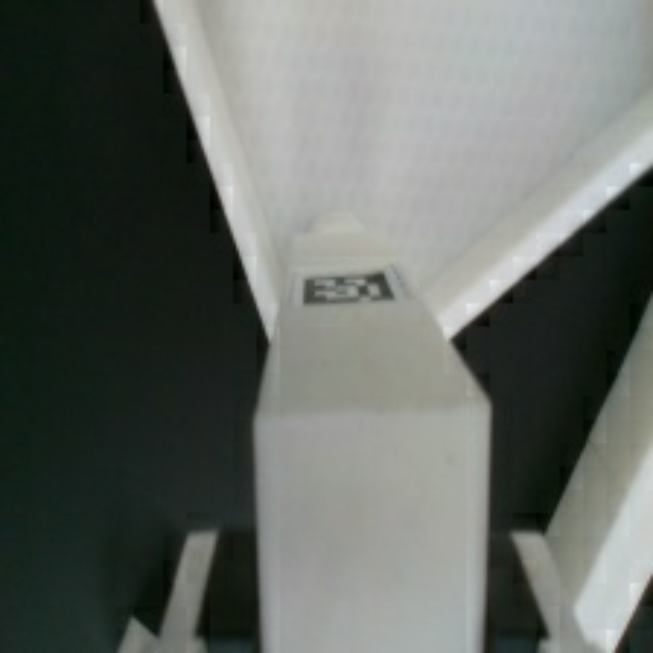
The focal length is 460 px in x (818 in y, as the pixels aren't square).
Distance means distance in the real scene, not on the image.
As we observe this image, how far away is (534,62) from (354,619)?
0.526ft

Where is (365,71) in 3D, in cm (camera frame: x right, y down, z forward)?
(1.4, -5.5, 18.1)

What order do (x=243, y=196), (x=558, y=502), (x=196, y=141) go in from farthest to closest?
(x=558, y=502), (x=196, y=141), (x=243, y=196)

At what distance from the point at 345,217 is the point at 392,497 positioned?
0.14 m

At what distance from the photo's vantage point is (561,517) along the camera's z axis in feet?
0.67

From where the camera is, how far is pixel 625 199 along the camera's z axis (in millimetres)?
187

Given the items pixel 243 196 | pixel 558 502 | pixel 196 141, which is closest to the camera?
pixel 243 196

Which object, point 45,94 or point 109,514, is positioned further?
point 109,514

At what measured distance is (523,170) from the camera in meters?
0.18

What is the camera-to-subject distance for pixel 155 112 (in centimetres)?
18.6

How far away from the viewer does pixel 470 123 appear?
183mm

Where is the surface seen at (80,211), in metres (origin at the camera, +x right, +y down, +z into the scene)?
(-0.105, -0.026, 0.193)

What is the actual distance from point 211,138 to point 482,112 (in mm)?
104

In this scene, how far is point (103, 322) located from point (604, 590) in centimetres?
21.5

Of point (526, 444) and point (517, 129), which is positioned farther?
point (526, 444)

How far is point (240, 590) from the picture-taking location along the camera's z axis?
0.249 ft

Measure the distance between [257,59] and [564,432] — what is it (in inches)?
6.22

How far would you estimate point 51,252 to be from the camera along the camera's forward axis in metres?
0.20

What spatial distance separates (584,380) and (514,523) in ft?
0.15

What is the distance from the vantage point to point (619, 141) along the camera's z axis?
0.16m

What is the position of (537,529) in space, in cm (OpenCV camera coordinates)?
(9.4, 5.3, 21.1)

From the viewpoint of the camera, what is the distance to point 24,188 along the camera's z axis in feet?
0.63
